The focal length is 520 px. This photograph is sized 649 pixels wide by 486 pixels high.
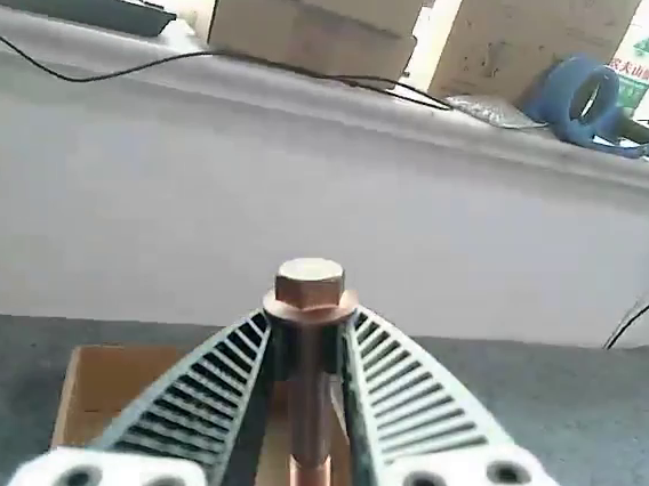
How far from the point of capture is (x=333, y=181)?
48.4cm

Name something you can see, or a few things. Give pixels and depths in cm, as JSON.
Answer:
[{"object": "bolt", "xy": [309, 339], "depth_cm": 11.2}, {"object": "pale wall", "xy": [186, 213], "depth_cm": 45.5}]

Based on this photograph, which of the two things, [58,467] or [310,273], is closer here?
[58,467]

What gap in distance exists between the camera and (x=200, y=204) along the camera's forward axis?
1.491 feet

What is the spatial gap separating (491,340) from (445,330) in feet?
0.23

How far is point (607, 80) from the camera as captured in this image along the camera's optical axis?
1.628 ft

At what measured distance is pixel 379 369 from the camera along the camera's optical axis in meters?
0.10

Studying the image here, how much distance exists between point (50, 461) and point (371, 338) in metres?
0.06

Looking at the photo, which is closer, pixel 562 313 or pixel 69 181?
pixel 69 181

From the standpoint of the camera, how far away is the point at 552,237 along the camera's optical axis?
59.7cm

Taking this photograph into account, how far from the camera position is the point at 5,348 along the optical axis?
40.2cm

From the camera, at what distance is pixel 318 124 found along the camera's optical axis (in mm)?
450

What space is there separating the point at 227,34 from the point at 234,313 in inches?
10.68

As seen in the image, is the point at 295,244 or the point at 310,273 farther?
the point at 295,244

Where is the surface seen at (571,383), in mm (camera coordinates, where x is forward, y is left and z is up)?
(629, -294, -167)

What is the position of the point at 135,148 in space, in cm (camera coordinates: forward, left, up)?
(40.9, 15.1, 7.5)

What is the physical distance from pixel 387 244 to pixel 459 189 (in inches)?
3.60

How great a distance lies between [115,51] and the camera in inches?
14.25
